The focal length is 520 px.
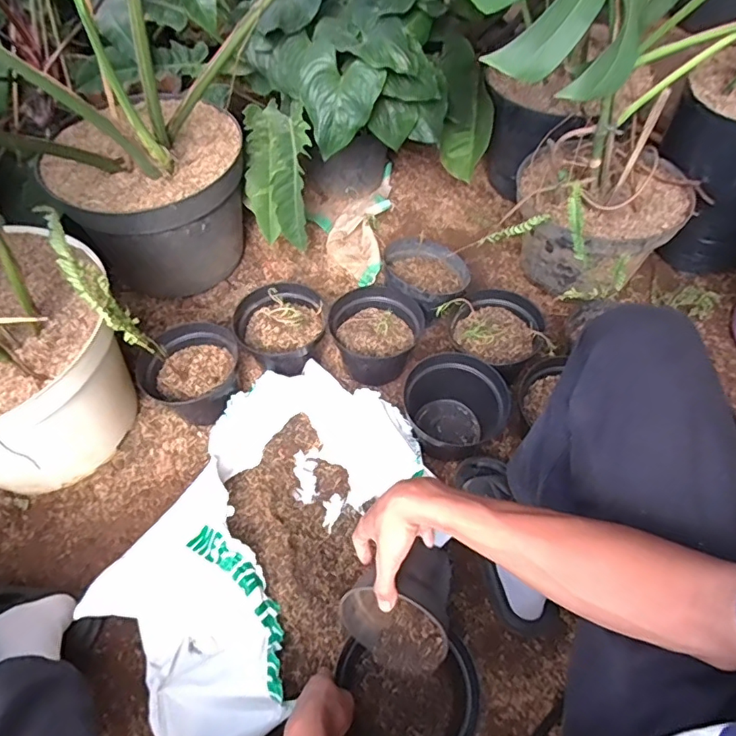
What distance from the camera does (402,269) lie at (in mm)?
1010

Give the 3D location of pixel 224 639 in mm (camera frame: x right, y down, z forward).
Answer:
(-197, 371, 712)

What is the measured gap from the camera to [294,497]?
0.870 meters

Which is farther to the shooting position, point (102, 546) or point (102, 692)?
point (102, 546)

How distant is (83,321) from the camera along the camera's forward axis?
74.6 centimetres

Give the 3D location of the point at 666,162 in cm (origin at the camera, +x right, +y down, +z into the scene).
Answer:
(57.9, -39.7, 100.6)

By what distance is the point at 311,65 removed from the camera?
90.4cm

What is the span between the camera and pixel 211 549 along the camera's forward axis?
2.469 feet

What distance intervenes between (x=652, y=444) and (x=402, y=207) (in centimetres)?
98.1

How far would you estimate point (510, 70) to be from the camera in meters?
0.601

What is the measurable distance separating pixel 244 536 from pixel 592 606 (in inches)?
21.35

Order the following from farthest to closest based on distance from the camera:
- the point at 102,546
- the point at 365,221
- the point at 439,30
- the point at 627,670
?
the point at 365,221 → the point at 439,30 → the point at 102,546 → the point at 627,670

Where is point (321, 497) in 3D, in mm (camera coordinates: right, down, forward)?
(-77, 216, 864)

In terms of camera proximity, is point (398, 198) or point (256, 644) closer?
point (256, 644)

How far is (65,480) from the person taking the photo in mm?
858

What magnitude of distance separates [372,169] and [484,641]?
1.025 meters

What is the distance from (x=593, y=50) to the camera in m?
1.257

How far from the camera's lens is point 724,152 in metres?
0.931

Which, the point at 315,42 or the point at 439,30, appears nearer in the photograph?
the point at 315,42

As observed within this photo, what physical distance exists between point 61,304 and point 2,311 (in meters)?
0.081

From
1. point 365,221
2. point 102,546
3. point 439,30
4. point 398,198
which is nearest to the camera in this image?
point 102,546

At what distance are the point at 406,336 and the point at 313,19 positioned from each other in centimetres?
59.4

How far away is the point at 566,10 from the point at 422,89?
1.390 feet
